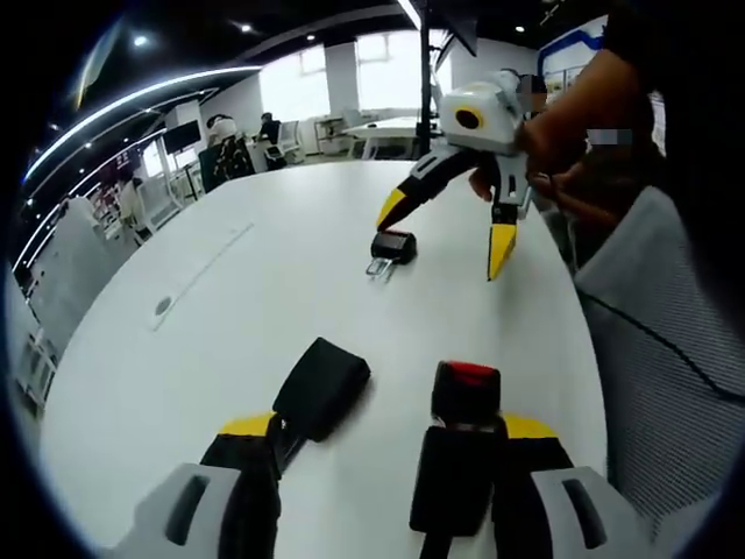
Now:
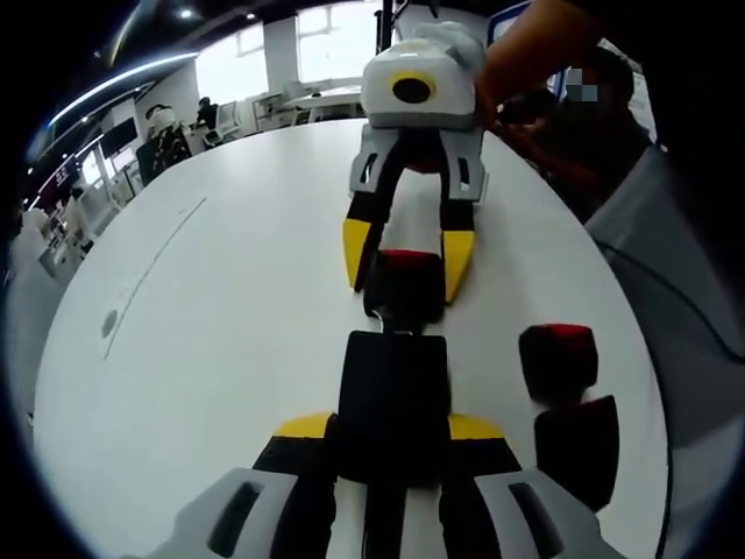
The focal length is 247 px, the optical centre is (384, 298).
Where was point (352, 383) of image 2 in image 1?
[298, 365]
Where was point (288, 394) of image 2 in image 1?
[272, 371]
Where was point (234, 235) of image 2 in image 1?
[268, 260]
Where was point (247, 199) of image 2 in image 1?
[284, 231]
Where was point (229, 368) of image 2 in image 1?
[243, 349]
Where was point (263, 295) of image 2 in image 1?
[277, 307]
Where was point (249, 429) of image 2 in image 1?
[243, 387]
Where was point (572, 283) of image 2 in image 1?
[527, 331]
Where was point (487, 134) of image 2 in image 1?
hidden
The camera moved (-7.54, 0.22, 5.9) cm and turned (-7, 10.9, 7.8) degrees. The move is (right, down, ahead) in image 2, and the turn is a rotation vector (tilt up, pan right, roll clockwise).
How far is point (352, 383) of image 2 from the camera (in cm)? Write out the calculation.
In image 1: (298, 365)
Lens distortion: small
Corrected for the turn = (298, 365) rotated by (7, -10.9, -7.8) degrees = (253, 353)
Parallax in x = 253 - 352 = -99 px
Pixels from centre = 253 - 384 = -131 px
Depth = (focal length × move right - pixels from centre × move ahead) / parallax = (247 × (-7.54) - (-131) × 5.9) / (-99) = (-1862.38 - (-772.9)) / (-99) = -1089.48 / (-99) = 11.0 cm
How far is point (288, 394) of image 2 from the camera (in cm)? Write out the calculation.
In image 1: (272, 371)
Lens distortion: too large to triangulate
Estimated depth ≈ 13.2 cm
